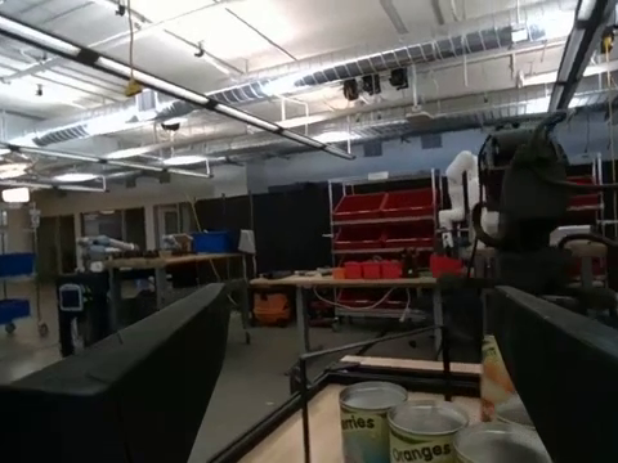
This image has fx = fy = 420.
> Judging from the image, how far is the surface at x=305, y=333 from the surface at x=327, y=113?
8.8 feet
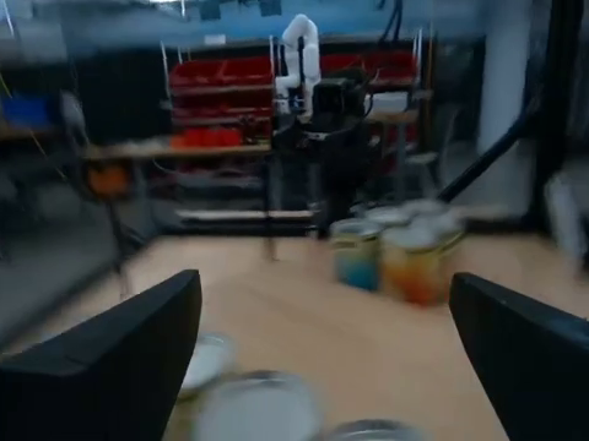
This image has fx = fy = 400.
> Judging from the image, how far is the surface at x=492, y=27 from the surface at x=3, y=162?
15.6 feet
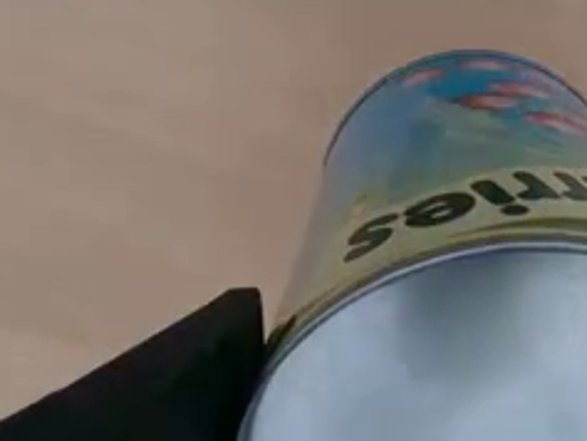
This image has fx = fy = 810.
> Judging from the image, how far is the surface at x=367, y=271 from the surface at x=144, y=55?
0.5 feet
